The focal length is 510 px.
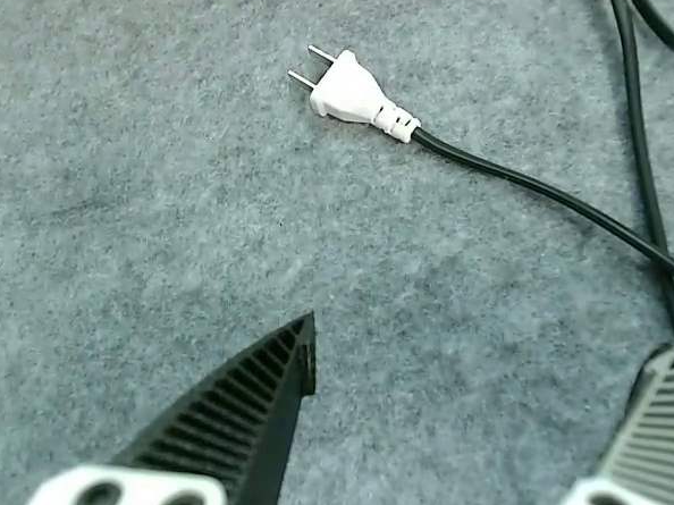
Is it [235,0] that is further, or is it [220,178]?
[235,0]

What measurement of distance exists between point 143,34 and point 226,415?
0.191m

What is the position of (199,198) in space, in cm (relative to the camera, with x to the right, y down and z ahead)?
(-5.3, -2.1, 19.7)

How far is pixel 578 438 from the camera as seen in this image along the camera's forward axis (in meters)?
0.151

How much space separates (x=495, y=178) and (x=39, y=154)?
7.30 inches

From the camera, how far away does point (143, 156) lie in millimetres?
207

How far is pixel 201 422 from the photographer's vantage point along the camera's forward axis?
90mm

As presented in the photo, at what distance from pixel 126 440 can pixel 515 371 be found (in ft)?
0.434

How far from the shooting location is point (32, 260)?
0.673ft

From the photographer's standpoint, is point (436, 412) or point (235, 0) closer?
point (436, 412)

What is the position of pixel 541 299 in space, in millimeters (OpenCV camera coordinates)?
(65, 15, 163)

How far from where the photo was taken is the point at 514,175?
0.560 feet

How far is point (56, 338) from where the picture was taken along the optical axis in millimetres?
194

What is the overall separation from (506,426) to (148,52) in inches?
7.94

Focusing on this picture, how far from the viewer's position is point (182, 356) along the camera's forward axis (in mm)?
182

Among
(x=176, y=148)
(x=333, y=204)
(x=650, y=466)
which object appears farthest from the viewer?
(x=176, y=148)

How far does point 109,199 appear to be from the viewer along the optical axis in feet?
0.673
